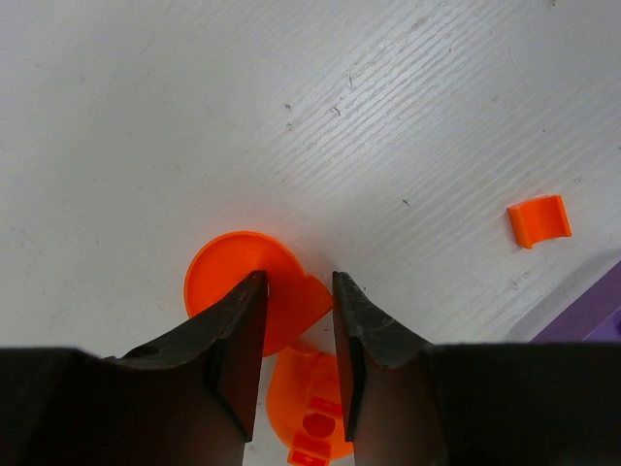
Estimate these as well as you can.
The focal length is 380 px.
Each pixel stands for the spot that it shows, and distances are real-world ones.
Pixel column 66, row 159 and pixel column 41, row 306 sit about 6.6 cm from each other.
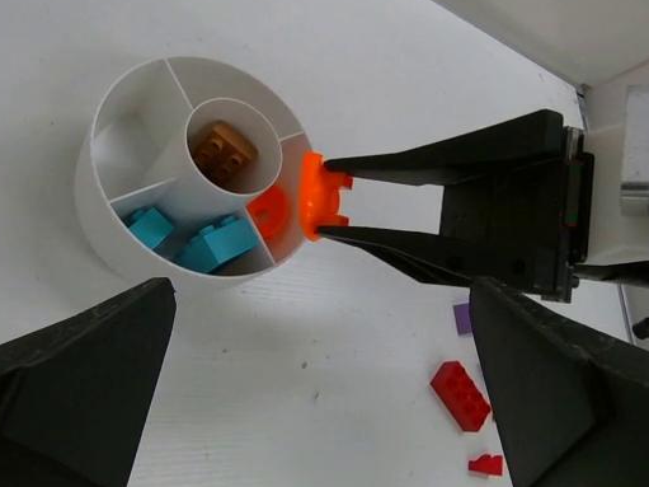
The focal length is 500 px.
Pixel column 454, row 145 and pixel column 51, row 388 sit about 20.2 cm from each other.
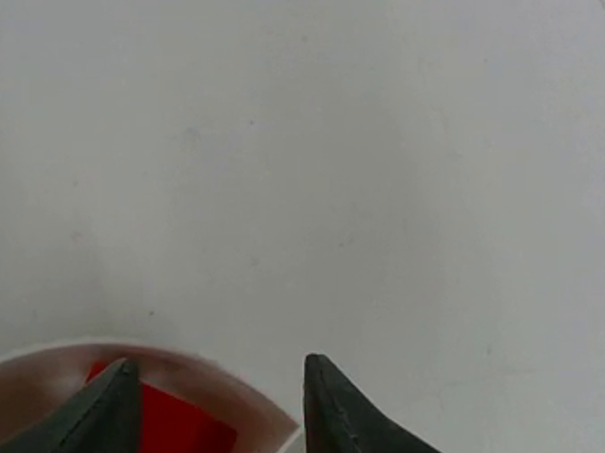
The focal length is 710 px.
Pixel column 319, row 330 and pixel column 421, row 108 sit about 12.5 cm from each other.
